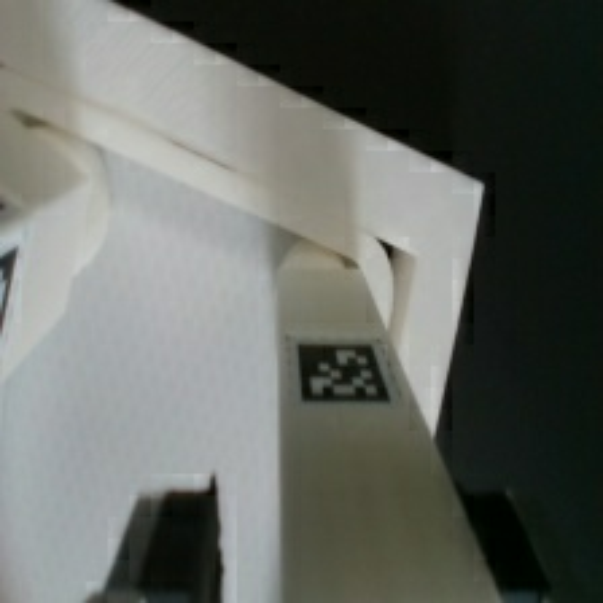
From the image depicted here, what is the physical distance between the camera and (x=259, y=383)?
0.192m

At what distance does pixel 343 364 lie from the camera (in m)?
0.107

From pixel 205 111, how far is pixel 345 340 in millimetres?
70

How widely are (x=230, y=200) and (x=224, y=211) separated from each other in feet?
0.087

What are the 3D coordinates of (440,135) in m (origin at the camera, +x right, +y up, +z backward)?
(0.057, 0.038, -0.181)

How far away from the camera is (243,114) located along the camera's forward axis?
0.149 m

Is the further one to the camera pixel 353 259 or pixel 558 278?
pixel 558 278

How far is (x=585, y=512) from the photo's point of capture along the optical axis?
0.701 feet

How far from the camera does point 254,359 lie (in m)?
0.190

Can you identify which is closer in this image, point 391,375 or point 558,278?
point 391,375

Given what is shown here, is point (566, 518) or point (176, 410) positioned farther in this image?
point (566, 518)

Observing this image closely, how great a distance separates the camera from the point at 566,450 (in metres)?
0.208

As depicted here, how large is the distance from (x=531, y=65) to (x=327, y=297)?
111 millimetres

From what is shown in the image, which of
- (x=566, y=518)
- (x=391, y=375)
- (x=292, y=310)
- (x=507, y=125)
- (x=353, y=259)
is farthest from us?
(x=566, y=518)

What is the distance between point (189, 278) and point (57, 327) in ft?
0.186

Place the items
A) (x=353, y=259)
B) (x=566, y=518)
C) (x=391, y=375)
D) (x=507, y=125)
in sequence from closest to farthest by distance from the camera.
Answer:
(x=391, y=375) < (x=353, y=259) < (x=507, y=125) < (x=566, y=518)

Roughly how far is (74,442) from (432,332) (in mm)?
157

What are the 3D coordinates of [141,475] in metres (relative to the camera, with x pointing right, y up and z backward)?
(-0.075, -0.046, -0.194)

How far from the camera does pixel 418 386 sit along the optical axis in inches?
6.65

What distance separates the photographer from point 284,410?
92 mm

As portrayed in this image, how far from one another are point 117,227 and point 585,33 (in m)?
0.202

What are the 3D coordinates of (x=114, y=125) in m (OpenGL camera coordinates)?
(-0.065, 0.033, -0.145)

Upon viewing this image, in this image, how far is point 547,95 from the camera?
18.2 cm
